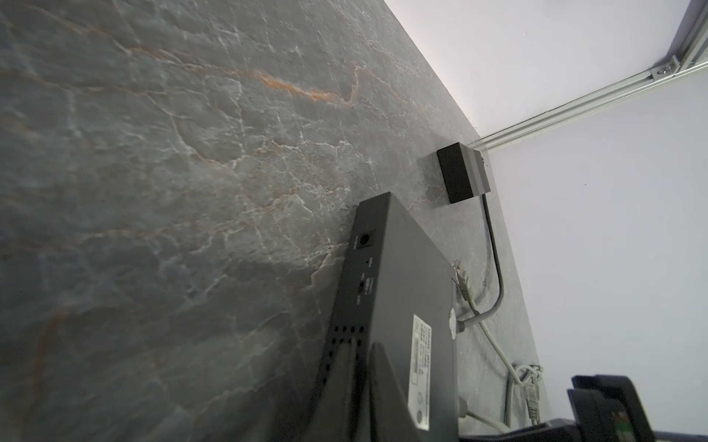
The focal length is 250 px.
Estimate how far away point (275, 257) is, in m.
0.106
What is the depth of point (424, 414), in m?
0.120
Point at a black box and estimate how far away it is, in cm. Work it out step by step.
Pixel: (461, 160)
Opposite edges: (455, 143), (471, 197)
Apparent size = √((471 − 455)² + (197 − 143)²) = 56 px
Actual size ≈ 6.5 cm
Depth = focal length × actual size / apparent size = 250 × 6.5 / 56 = 29.0 cm
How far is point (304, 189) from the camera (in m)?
0.128
